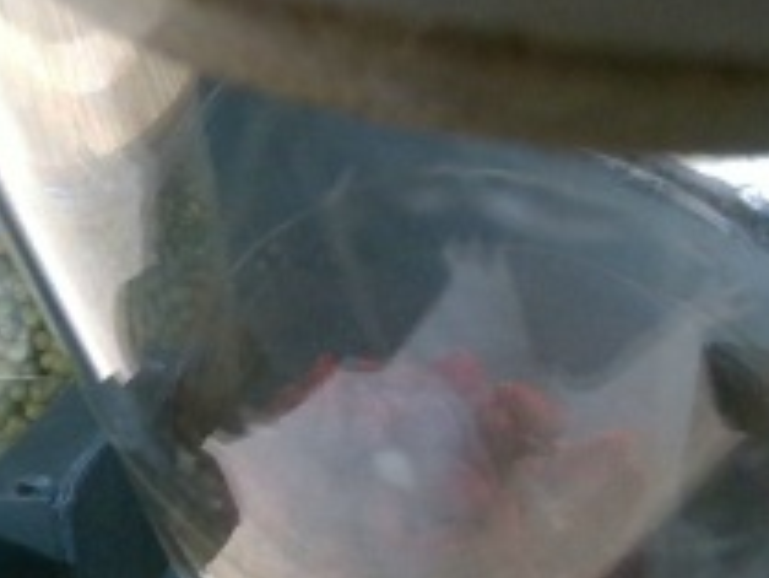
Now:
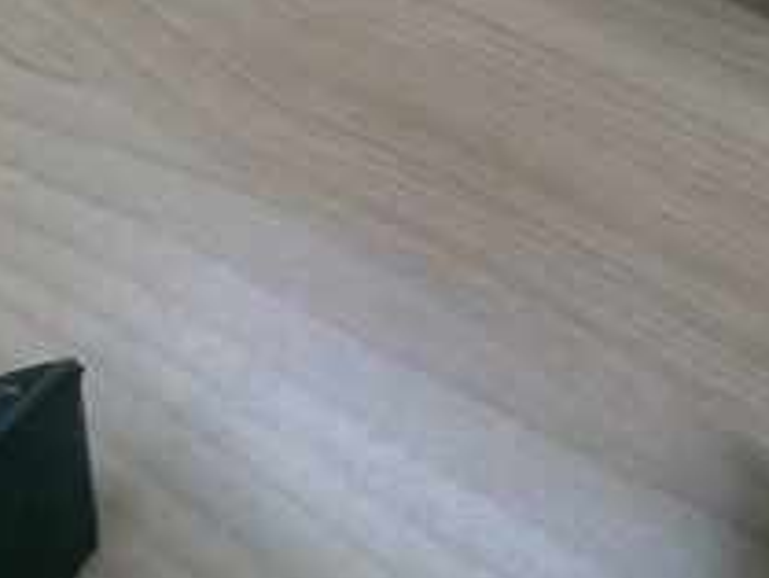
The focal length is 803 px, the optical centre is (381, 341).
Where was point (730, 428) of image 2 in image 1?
out of view
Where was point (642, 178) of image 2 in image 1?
out of view
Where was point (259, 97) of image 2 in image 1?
out of view
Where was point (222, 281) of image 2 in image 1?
out of view
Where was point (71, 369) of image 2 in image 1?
on the gripper
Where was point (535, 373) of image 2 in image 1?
out of view
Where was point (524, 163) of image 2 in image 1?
out of view
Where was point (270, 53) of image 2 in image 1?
out of view
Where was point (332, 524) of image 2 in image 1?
out of view
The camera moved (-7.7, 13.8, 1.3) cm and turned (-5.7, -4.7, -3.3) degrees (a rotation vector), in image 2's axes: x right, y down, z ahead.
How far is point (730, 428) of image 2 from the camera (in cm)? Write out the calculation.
Same point in image 1: out of view, so can't triangulate
Depth by eye ≈ 10.4 cm
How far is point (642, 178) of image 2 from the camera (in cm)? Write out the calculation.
Same point in image 1: out of view, so can't triangulate
Depth by eye ≈ 12.4 cm
